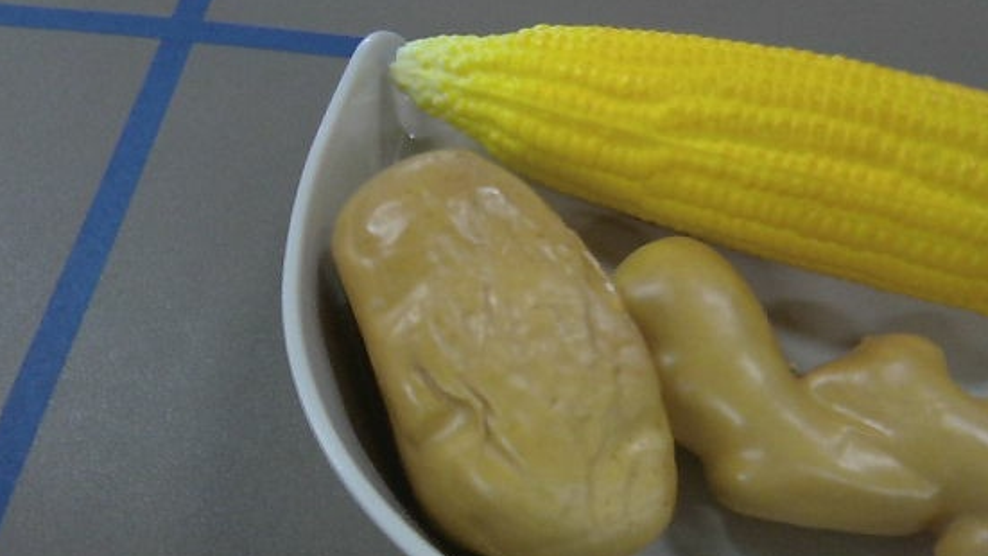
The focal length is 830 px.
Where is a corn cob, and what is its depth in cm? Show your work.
Pixel: (892, 180)
Edge pixels: (731, 245), (779, 49)
Size in pixels = √((779 - 731)² + (245 - 49)²) = 202 px
Real size ≈ 4.4 cm
Depth = focal length × real size / size in pixels = 830 × 4.4 / 202 = 18.1 cm
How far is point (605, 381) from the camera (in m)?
0.153
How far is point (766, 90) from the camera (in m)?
0.177
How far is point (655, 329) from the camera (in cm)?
17.7
